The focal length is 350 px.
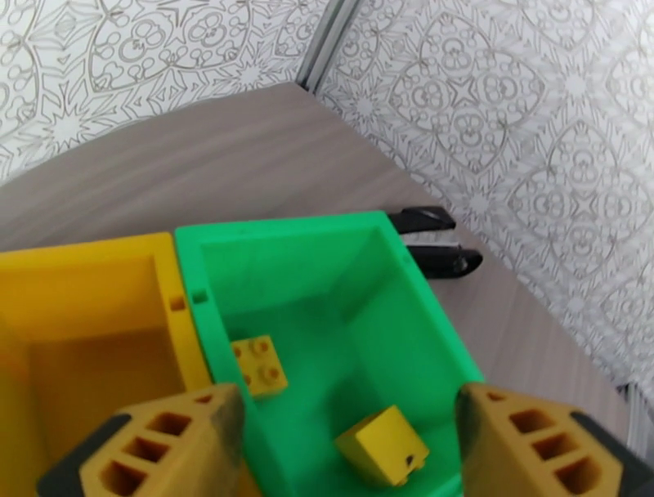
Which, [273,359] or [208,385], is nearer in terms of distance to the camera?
[208,385]

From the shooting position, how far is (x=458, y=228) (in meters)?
0.365

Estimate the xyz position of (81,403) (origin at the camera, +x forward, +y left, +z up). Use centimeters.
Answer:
(12.3, 14.3, -9.0)

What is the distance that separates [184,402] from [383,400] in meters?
0.156

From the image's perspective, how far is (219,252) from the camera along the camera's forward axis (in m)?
0.146

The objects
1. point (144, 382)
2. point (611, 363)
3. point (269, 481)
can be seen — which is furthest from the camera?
point (611, 363)

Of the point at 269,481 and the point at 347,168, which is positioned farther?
the point at 347,168

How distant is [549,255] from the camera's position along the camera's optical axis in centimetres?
39.3

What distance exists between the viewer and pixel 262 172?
0.296m

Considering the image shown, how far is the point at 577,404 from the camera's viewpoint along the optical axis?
273 mm

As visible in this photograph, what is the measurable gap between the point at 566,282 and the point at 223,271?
43.6 centimetres

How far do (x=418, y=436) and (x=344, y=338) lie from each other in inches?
3.28

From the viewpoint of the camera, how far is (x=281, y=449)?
0.159m

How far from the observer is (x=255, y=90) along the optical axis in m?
0.380

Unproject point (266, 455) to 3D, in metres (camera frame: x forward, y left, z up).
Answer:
(0.094, 0.026, -0.073)

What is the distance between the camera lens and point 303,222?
0.168 m

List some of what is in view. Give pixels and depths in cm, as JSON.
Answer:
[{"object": "yellow-orange bin", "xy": [82, 255], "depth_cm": 10.8}, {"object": "yellow brick", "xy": [383, 445], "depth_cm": 15.3}]

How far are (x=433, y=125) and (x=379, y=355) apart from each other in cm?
32.3
